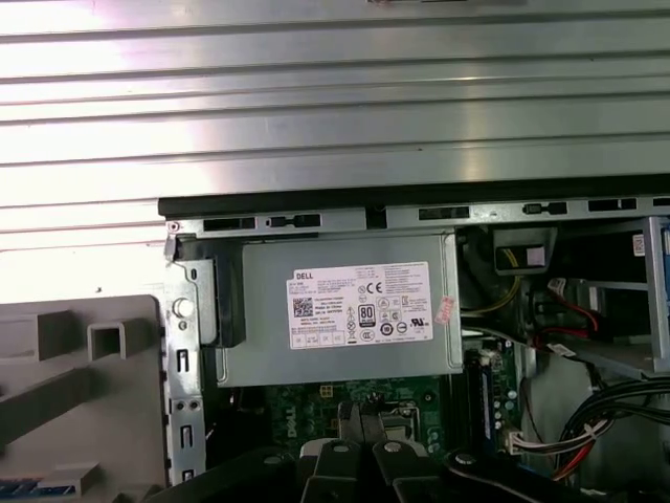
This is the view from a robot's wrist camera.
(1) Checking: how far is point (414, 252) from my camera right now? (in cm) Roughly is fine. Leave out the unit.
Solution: 23
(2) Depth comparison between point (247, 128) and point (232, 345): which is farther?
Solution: point (247, 128)
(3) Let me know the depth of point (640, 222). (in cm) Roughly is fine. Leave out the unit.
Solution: 23
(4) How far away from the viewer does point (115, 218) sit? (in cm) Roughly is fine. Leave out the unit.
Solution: 38
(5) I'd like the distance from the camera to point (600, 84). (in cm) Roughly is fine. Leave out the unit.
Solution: 39
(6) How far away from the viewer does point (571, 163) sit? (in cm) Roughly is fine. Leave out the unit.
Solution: 39
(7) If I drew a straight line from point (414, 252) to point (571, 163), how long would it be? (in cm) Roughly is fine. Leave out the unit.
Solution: 26
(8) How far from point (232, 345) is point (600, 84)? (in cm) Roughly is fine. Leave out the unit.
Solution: 41
